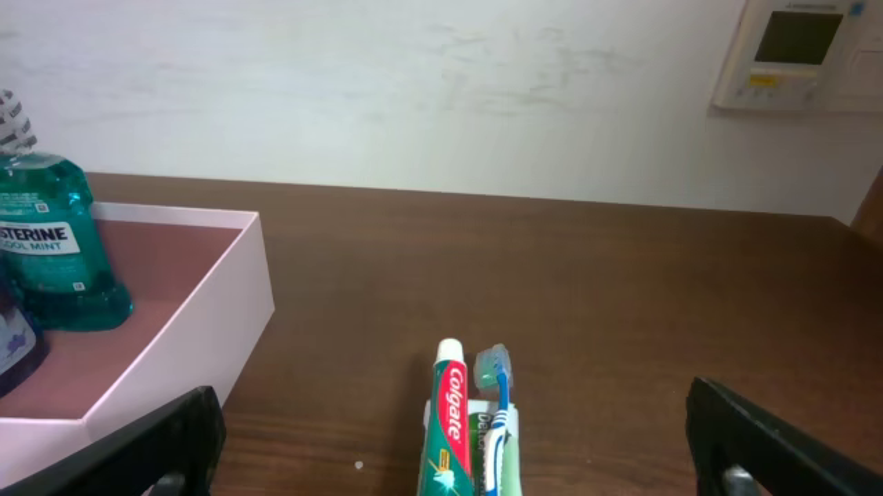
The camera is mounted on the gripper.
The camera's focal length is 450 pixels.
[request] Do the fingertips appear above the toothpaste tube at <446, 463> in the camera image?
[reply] Yes.
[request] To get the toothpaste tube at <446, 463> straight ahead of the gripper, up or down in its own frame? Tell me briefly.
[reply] Go down.
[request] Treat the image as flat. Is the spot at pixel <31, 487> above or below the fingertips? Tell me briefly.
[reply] In the image, the spot at pixel <31, 487> is below the fingertips.
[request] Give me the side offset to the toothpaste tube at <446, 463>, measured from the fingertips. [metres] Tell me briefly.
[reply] Should be 0.004 m to the right.
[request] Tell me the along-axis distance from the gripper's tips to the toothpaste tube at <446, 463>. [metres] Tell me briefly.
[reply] Still 0.082 m.
